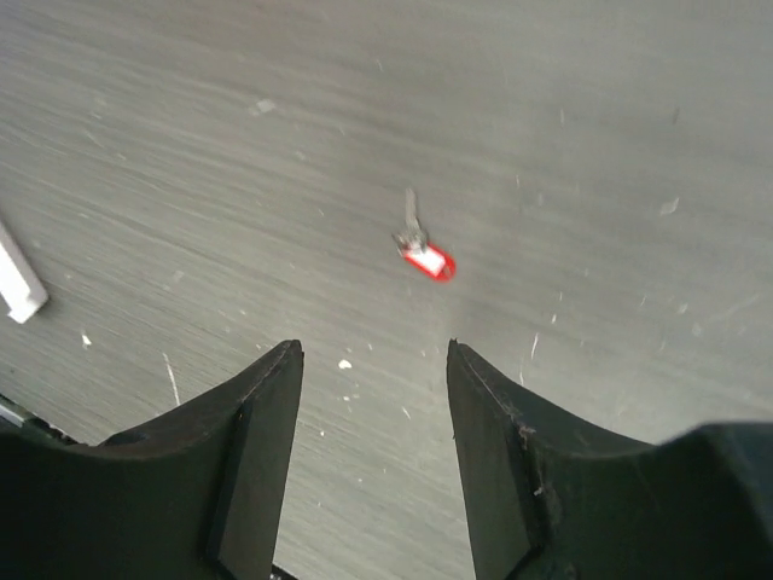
The red tag lies roughly 238 millimeters from the fingertips.
